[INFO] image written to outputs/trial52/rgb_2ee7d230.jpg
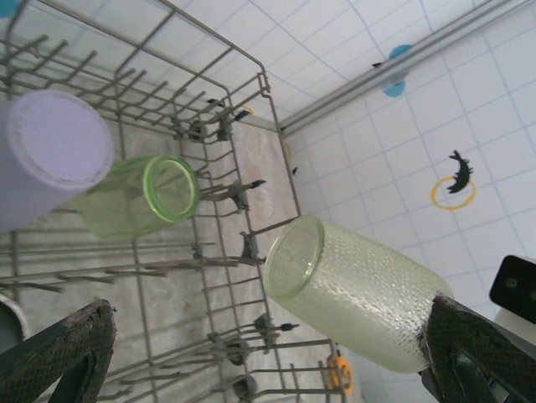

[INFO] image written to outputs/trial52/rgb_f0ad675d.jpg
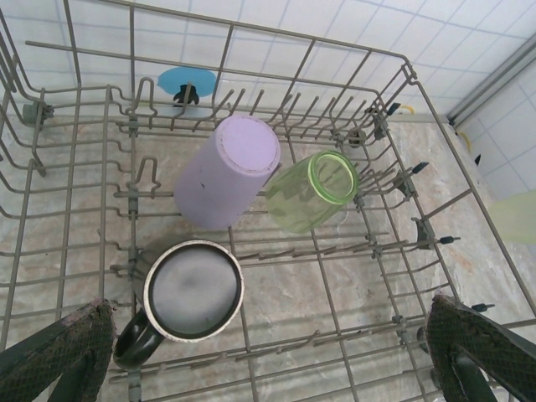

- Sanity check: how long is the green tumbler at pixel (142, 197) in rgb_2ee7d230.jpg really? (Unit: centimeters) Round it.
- Around 12 centimetres long.
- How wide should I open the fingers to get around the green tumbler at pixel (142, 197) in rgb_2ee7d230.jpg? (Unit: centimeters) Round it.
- About 7 centimetres.
